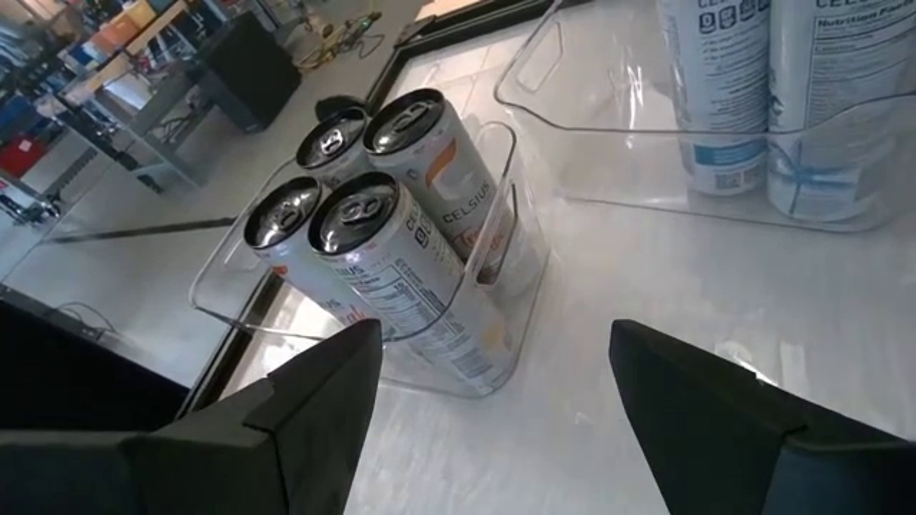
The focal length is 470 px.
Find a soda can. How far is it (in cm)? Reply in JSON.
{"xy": [418, 142], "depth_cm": 24.4}
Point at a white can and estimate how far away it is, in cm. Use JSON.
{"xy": [717, 29], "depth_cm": 22.8}
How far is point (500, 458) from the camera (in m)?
0.288
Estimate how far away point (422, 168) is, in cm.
24.9
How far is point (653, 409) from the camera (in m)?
0.088
